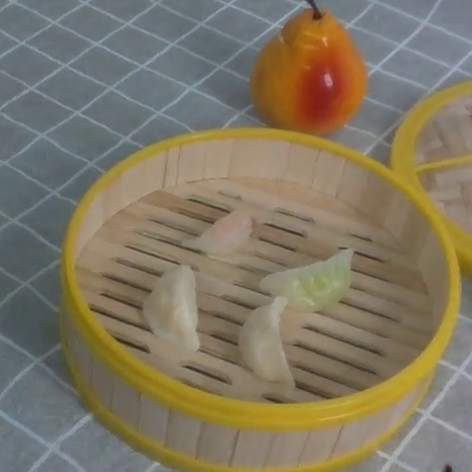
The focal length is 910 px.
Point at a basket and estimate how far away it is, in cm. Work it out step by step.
Position in the image: (236, 430)
Opposite edges: (62, 306), (458, 306)
Size in the image = 458 - 62 = 396 px
Actual size ≈ 21.2 cm
Distance from the camera = focal length * actual size / size in the image = 910 * 21.2 / 396 = 48.7 cm
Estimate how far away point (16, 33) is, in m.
0.79
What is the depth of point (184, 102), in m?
0.72
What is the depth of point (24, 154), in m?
0.68
